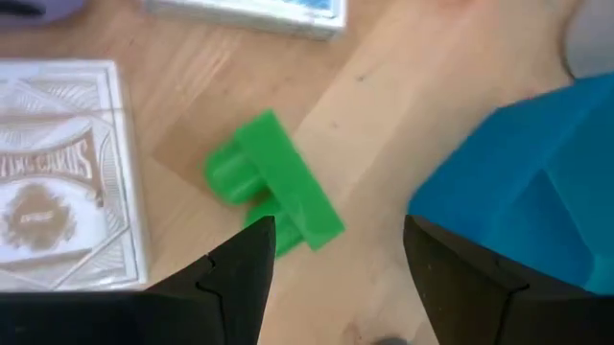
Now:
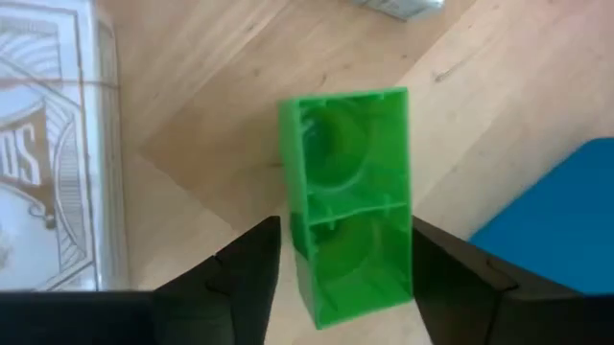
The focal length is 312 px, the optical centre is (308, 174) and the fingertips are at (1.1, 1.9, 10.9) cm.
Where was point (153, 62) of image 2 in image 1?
[152, 95]
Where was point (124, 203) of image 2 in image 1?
[144, 193]
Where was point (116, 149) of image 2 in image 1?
[136, 155]
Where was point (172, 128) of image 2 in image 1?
[171, 138]
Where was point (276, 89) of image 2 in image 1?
[241, 102]
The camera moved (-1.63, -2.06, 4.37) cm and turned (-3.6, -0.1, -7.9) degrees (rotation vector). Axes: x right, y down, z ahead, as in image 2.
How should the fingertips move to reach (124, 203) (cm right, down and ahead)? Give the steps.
Same point in image 1: (144, 193)
Lens distortion: small
Corrected for the turn = (144, 193) rotated by (3.6, 0.1, 7.9) degrees = (145, 151)
Shift in y = 151 − 203 = -52 px
Pixels from centre = 151 − 174 = -23 px
Depth = (focal length × move down − pixels from centre × move ahead) / shift = (312 × (-2.06) − (-23) × 4.37) / (-52) = (-642.72 − (-100.51)) / (-52) = -542.21 / (-52) = 10.4 cm
Right of the camera = (x − centre x) × depth / focal length = (124 − 308) × 10.4 / 312 = -6.1 cm
Down from the camera = (y − centre y) × depth / focal length = (203 − 174) × 10.4 / 312 = 1.0 cm
From the fingertips = (right, down, depth) − fingertips = (-6.1, 1.0, 10.4) − (1.1, 1.9, 10.9) = (-7.2, -0.9, -0.5) cm
Between the fingers? no
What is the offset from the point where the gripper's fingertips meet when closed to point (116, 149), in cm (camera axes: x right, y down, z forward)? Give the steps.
Same point in image 1: (136, 155)
Lens distortion: small
Corrected for the turn = (136, 155) rotated by (3.6, 0.1, 7.9) degrees = (141, 112)
Shift in y = 112 − 149 = -37 px
Pixels from centre = 112 − 174 = -62 px
Depth = (focal length × move down − pixels from centre × move ahead) / shift = (312 × (-2.06) − (-62) × 4.37) / (-37) = (-642.72 − (-270.94)) / (-37) = -371.78 / (-37) = 10.0 cm
Right of the camera = (x − centre x) × depth / focal length = (116 − 308) × 10.0 / 312 = -6.2 cm
Down from the camera = (y − centre y) × depth / focal length = (149 − 174) × 10.0 / 312 = -0.8 cm
From the fingertips = (right, down, depth) − fingertips = (-6.2, -0.8, 10.0) − (1.1, 1.9, 10.9) = (-7.3, -2.7, -0.9) cm
Between the fingers? no
